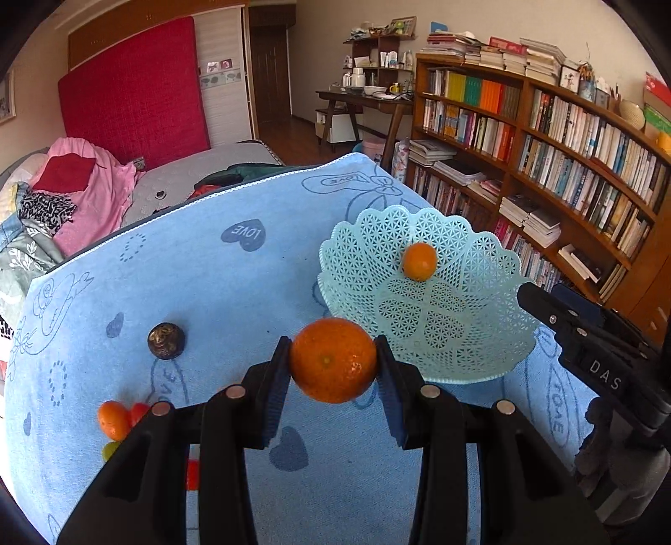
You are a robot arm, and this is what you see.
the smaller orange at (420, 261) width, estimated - 4.0 centimeters.
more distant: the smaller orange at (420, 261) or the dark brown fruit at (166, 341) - The smaller orange.
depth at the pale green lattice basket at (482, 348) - 20.1 centimeters.
